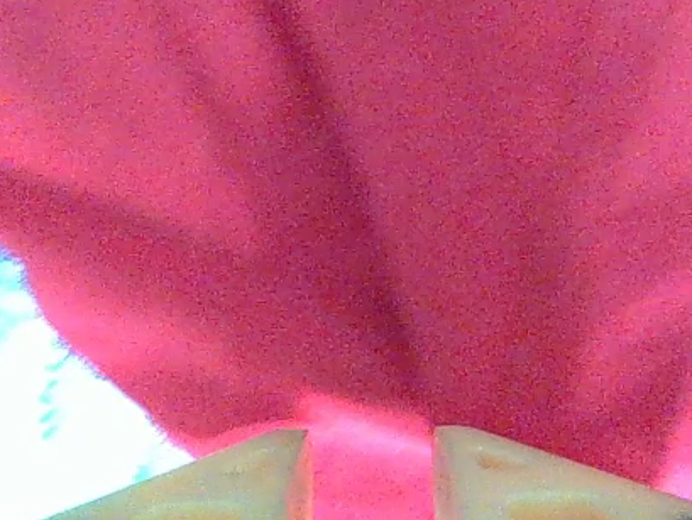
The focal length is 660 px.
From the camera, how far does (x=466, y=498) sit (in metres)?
0.073

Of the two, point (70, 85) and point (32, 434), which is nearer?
point (70, 85)

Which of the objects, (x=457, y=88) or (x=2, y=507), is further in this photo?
(x=2, y=507)

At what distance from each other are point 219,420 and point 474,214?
0.169ft

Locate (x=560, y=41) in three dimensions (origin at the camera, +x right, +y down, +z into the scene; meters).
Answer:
(0.028, -0.028, 0.082)

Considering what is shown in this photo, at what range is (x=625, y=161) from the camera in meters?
0.085

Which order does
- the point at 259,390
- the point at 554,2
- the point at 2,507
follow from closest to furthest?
the point at 554,2 < the point at 259,390 < the point at 2,507

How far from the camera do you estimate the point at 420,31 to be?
0.273ft

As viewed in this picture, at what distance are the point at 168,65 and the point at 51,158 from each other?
0.88 inches

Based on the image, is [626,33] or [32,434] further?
[32,434]

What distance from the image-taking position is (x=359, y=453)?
4.08 inches

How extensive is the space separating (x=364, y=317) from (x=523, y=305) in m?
0.022

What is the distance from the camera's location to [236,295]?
0.099 meters

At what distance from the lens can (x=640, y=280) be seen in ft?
0.289

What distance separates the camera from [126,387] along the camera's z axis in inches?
4.19

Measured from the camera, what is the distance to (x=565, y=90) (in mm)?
84

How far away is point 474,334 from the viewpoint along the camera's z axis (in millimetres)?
92

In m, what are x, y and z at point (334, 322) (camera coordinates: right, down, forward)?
(-0.002, 0.009, 0.097)

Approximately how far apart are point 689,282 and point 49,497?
0.114 meters

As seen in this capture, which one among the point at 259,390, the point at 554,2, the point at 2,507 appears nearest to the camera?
the point at 554,2

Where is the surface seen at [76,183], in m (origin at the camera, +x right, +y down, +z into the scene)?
(-0.039, -0.011, 0.097)
